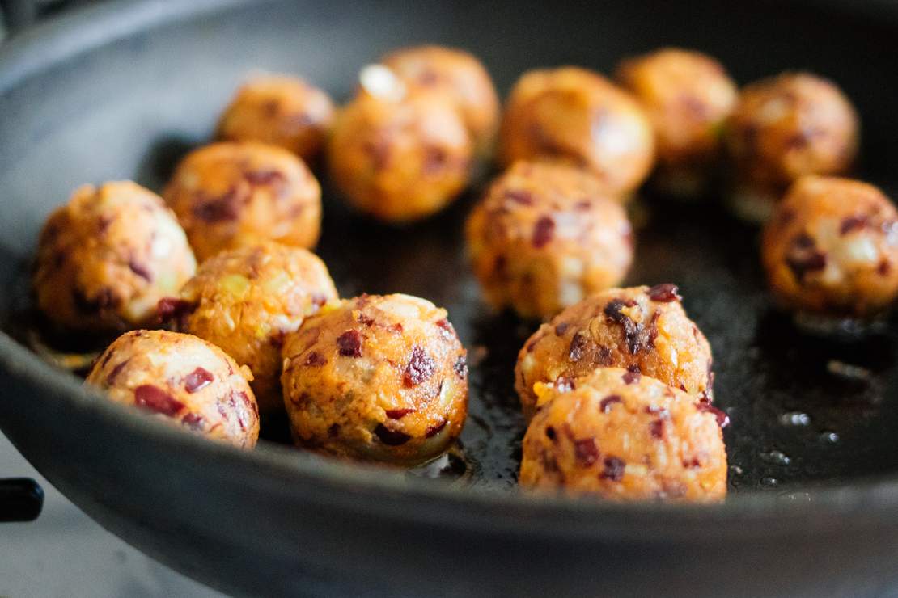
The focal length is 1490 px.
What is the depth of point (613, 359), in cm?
32.6
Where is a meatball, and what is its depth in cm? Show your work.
Pixel: (624, 441)
Edges: (527, 431), (725, 452)
Span in the image = √((725 - 527)² + (452 - 431)²) = 199 px
True span ≈ 3.9 cm
Distance from the camera = focal length × true span / span in the image = 1490 × 3.9 / 199 = 29.2 cm
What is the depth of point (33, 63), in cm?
40.5
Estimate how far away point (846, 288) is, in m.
0.387
